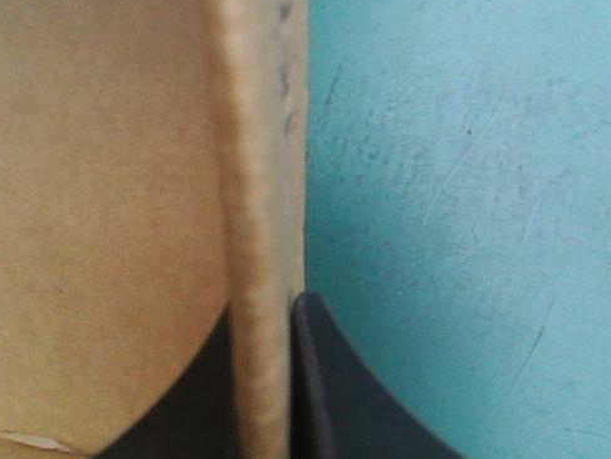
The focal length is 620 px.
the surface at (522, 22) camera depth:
339 mm
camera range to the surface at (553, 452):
313 mm
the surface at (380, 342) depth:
334 mm
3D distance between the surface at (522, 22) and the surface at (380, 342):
189 mm
